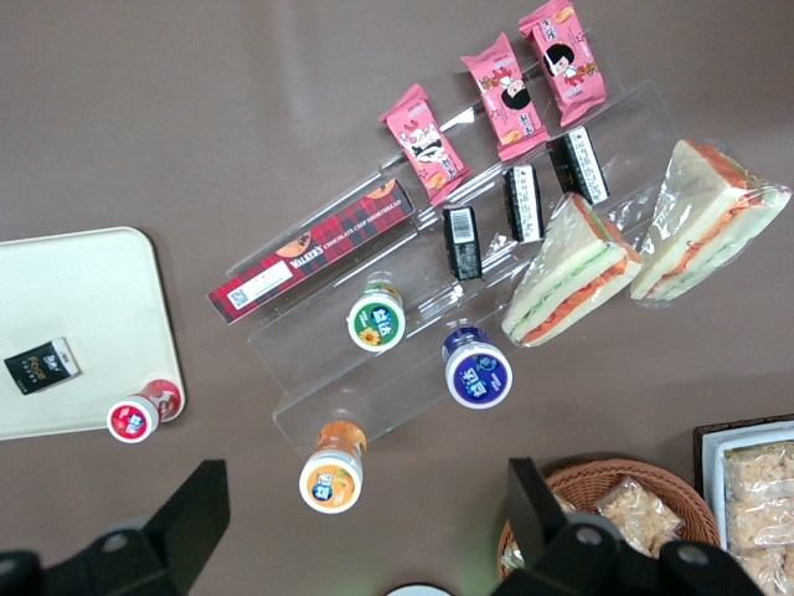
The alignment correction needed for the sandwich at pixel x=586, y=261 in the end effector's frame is 6.0 inches to the right and 2.1 inches up.
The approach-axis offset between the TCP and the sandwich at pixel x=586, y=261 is 9.0 inches.
